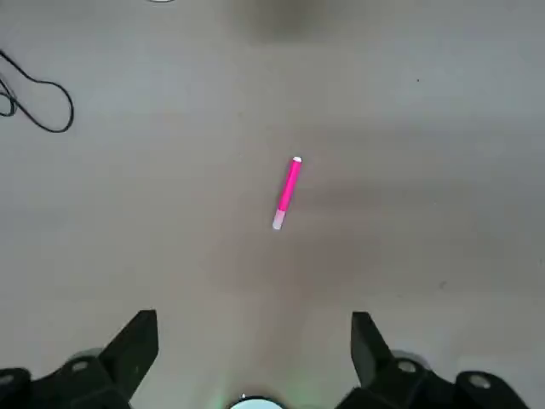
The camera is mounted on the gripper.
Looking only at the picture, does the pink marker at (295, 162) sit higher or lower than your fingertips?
Higher.
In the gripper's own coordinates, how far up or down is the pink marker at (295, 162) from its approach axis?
Up 3.1 inches.
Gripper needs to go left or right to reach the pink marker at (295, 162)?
Right.
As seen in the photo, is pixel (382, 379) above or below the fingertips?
Below.
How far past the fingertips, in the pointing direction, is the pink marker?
Around 16.4 inches.
